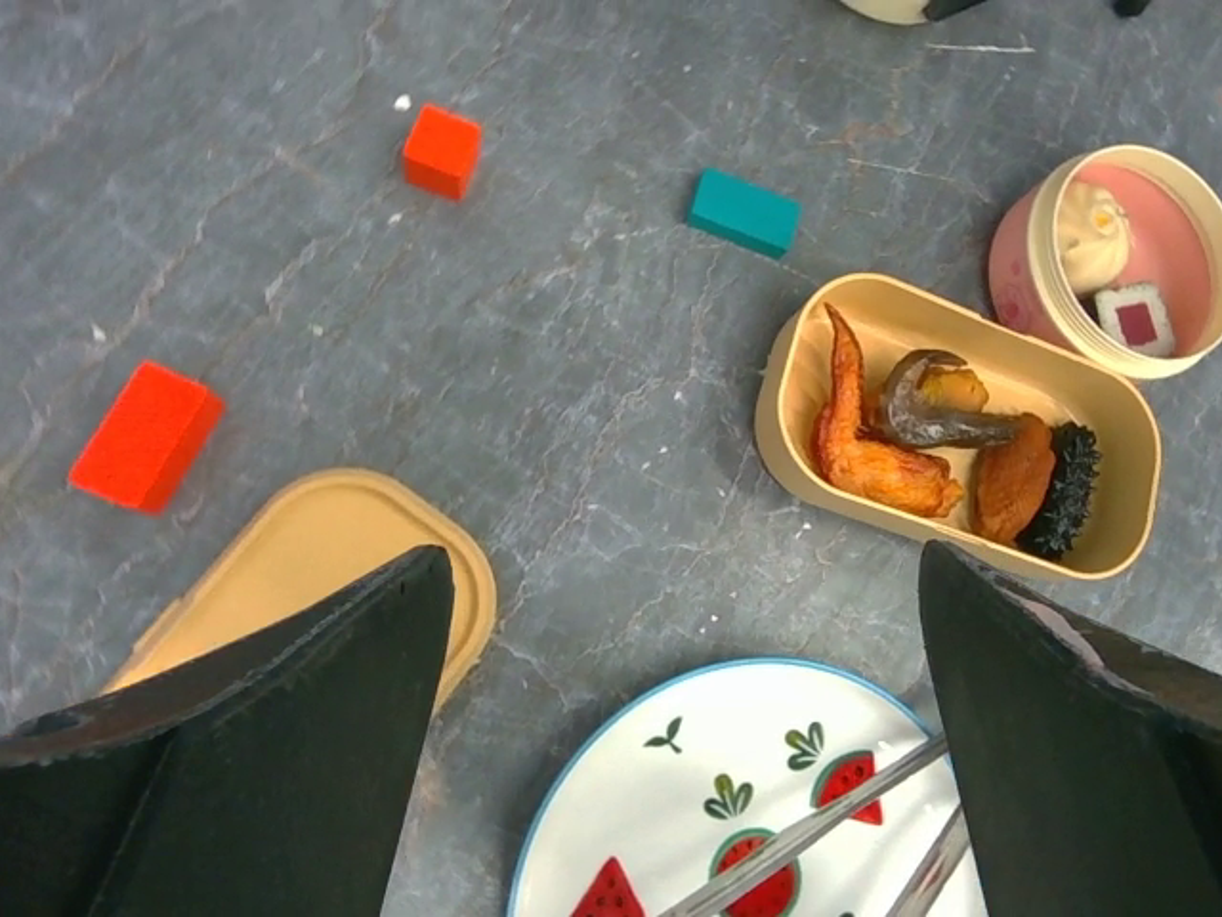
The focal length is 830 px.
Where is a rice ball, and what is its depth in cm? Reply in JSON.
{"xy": [1135, 319], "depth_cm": 41.3}
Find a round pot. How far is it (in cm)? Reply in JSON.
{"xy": [1016, 251], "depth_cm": 39.7}
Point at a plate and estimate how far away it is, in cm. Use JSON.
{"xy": [673, 767], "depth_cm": 34.1}
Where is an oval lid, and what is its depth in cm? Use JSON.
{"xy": [281, 575], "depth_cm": 31.6}
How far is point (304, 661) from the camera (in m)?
0.093
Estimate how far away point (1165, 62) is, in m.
0.488
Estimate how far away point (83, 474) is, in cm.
29.0
